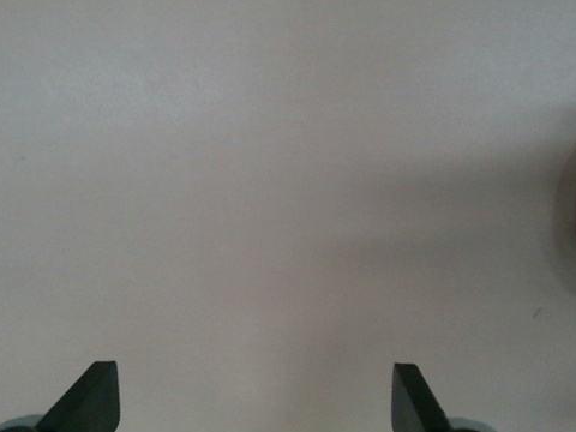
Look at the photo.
1. Q: distance between the spot at [412, 99] and the spot at [217, 412]? (Unit: m) A rough figure will do.
0.53 metres.
2. What's the camera's distance to the spot at [243, 72]? (Unit: m) A rough figure will do.
0.60 metres.
3. Quick one: depth of the spot at [555, 198]? (Unit: m) A rough figure will do.
0.64 metres.
4. How far off is the spot at [473, 55] from whoever took this picture? (Unit: m) A rough figure will do.
0.60 metres.
5. please estimate depth for the spot at [57, 342]
(Unit: m) A rough figure will do.
0.67 metres.
6. depth from camera for the spot at [245, 0]
(Unit: m) A rough figure will do.
0.59 metres.
7. Estimate how far from the lens the spot at [412, 99] is. (Unit: m) A rough figure will do.
0.61 metres.
